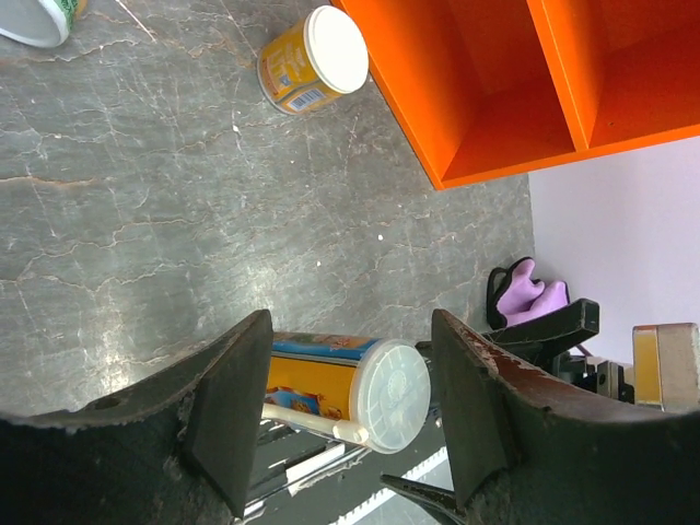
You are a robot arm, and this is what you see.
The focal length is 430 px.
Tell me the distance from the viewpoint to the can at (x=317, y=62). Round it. 13 in
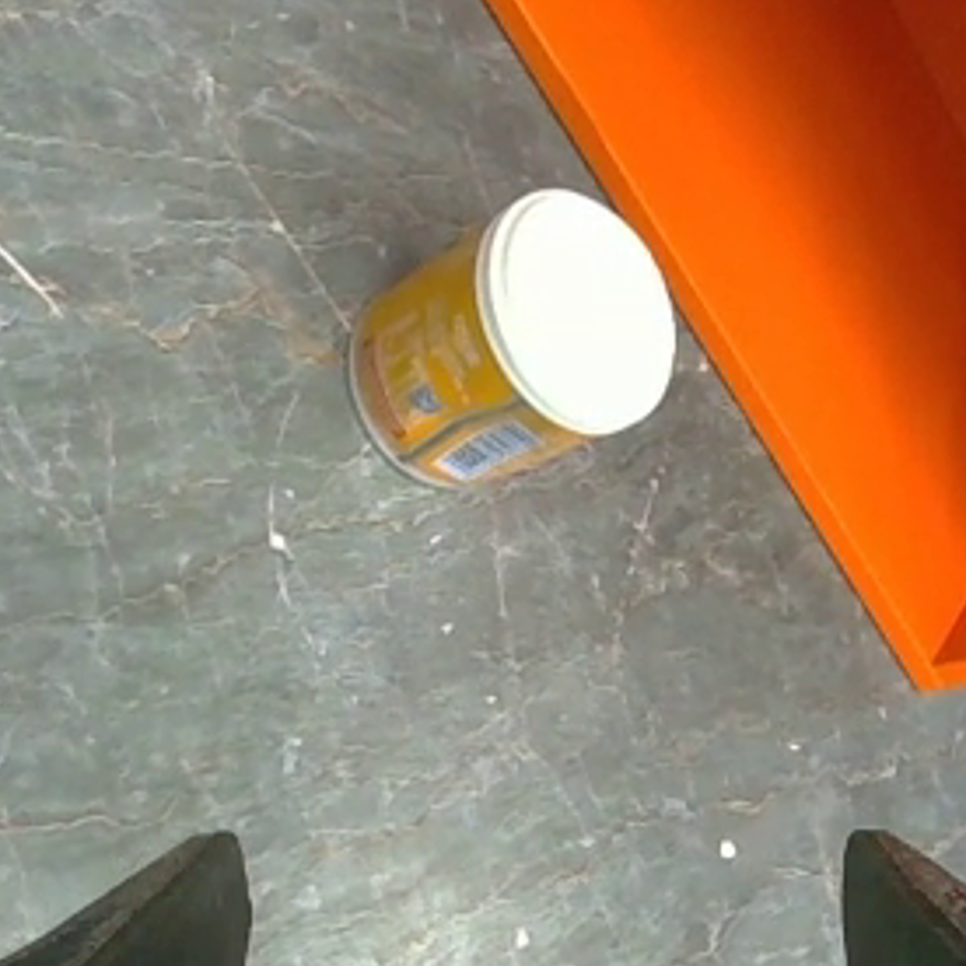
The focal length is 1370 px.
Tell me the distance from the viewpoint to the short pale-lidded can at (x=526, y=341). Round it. 14 in
